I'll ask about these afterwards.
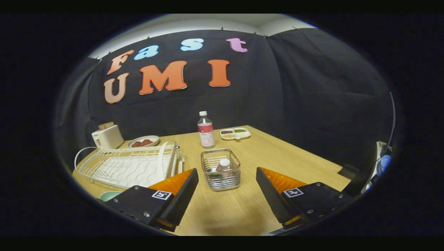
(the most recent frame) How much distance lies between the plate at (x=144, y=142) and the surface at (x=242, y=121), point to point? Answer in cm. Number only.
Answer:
67.7
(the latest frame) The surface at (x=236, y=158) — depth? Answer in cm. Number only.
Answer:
24.3
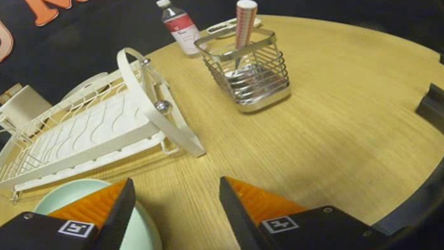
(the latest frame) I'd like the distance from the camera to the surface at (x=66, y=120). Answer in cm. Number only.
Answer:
42.0
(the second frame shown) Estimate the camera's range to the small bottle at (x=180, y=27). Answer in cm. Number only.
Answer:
40.8
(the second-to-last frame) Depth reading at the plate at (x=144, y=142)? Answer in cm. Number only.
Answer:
55.8
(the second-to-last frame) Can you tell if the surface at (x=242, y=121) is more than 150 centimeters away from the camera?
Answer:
no
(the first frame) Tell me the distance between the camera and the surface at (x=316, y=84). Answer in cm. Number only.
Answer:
57.4
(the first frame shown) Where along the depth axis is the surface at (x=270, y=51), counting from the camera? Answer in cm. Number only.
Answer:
75.7
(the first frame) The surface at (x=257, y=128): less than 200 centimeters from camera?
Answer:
yes
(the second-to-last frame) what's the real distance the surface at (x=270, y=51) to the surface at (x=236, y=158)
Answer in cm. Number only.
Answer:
102.7
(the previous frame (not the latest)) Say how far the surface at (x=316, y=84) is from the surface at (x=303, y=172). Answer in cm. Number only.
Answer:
72.0
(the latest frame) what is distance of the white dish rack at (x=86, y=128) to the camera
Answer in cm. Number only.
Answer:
33.8
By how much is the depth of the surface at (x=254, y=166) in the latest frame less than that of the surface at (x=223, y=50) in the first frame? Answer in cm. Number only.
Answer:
53.6
